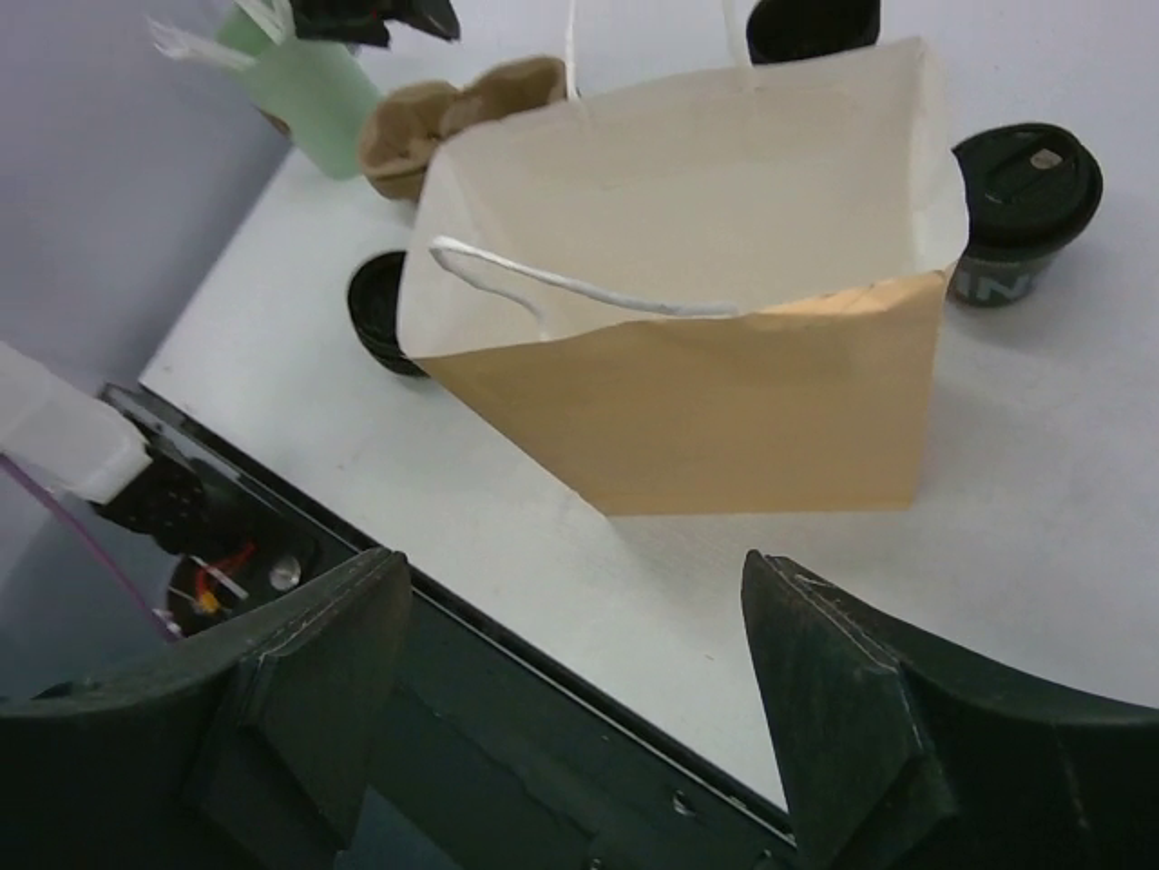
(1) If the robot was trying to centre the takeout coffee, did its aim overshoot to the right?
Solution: no
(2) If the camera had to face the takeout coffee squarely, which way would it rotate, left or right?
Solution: right
